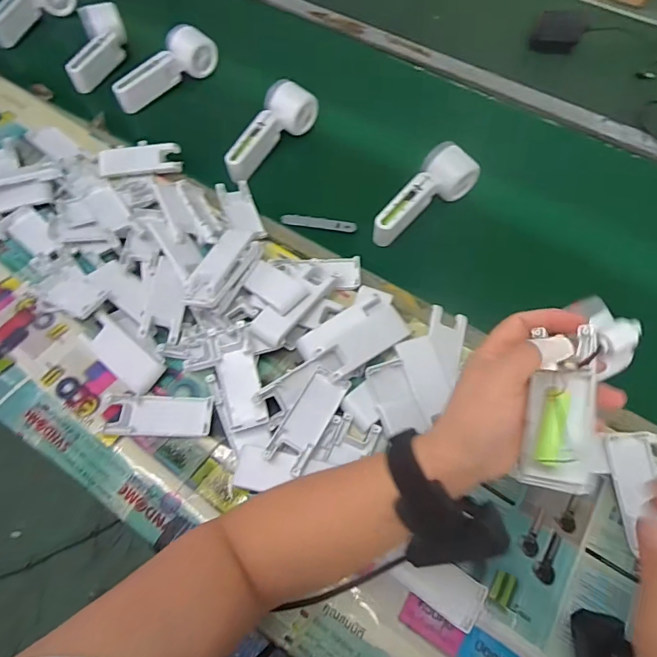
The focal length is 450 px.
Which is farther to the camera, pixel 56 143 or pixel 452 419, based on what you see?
pixel 56 143

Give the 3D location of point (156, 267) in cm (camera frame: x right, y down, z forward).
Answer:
(-19.1, -6.8, 49.8)

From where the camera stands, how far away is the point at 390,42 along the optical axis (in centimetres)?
75.8

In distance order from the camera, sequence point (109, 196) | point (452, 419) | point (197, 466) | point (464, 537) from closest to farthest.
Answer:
point (452, 419), point (464, 537), point (197, 466), point (109, 196)

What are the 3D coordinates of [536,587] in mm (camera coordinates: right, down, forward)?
(179, 224, 386)

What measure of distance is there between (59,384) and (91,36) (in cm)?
56.2

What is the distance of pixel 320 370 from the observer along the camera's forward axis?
1.468 feet

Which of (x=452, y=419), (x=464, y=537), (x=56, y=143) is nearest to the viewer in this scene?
(x=452, y=419)

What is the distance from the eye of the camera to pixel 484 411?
0.275 m

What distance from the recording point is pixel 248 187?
58.6 cm

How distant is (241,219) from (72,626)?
1.426 feet

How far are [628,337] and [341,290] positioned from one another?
285mm

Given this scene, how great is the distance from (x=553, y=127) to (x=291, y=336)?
50.9 centimetres

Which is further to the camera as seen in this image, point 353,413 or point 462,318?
point 462,318

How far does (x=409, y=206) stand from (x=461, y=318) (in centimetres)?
15.5

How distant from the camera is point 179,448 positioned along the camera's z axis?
1.420 ft

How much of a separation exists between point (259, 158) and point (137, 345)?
0.305m

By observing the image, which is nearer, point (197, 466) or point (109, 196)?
point (197, 466)

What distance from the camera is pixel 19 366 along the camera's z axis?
0.466 meters

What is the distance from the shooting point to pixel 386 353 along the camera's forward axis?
46.3cm

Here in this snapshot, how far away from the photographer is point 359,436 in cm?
43.7

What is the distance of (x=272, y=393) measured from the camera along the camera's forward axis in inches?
17.06

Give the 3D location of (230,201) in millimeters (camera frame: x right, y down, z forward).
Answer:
(-125, -161, 570)
